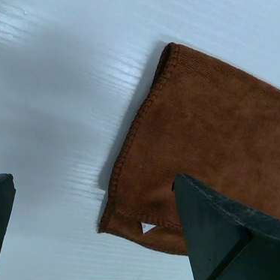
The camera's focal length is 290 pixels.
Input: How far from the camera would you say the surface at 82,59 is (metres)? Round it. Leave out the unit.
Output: 0.19
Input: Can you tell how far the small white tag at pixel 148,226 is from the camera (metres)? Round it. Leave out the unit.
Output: 0.24
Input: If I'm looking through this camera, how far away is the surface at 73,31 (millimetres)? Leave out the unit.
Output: 183
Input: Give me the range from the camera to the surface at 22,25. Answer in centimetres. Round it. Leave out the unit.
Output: 17
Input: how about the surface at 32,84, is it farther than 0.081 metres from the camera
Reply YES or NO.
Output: YES.
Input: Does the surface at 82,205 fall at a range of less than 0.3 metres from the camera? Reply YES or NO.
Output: YES.
